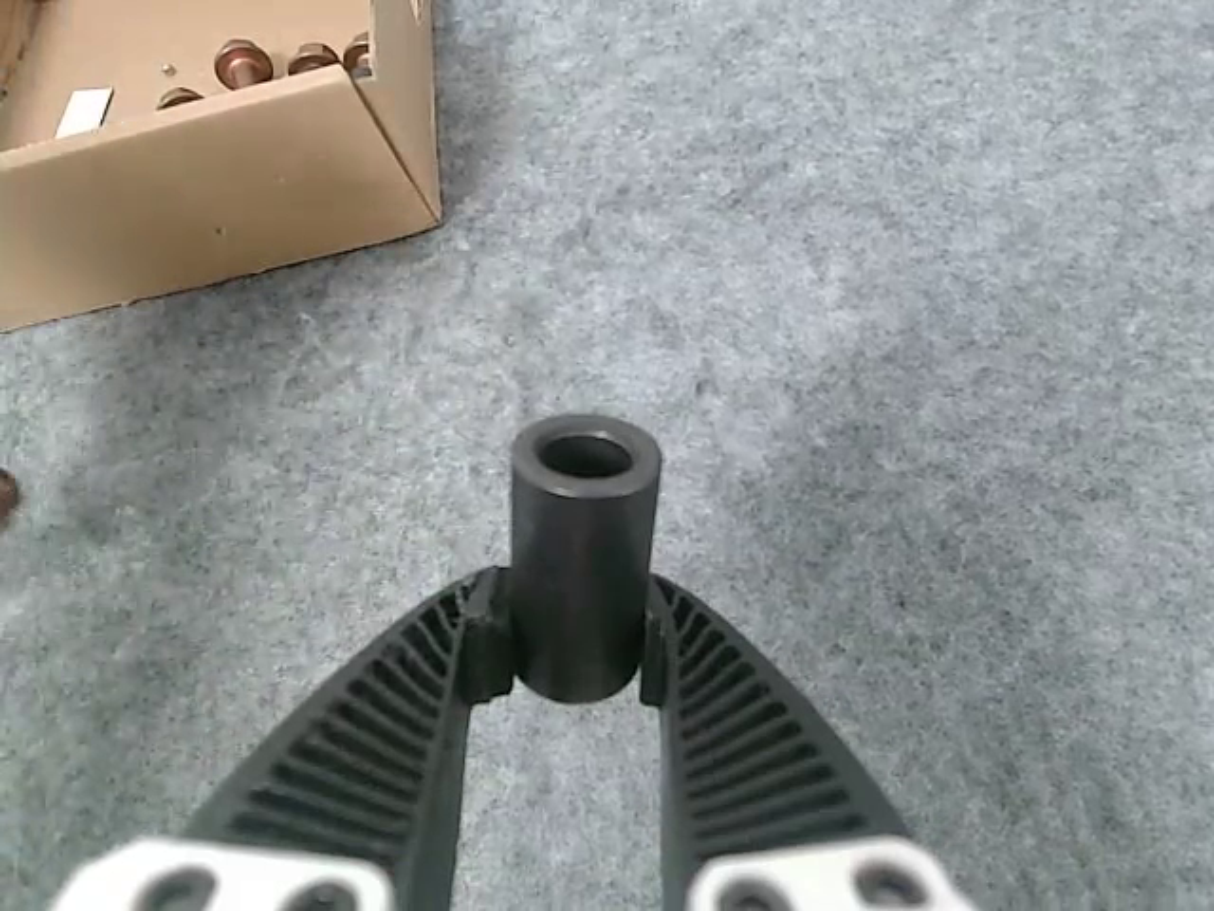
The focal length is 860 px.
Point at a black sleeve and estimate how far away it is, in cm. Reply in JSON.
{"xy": [585, 560], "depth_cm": 11.2}
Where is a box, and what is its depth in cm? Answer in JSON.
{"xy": [209, 200], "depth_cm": 26.4}
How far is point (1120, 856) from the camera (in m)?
0.187
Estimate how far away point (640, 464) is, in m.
0.115
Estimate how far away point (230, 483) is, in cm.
26.7
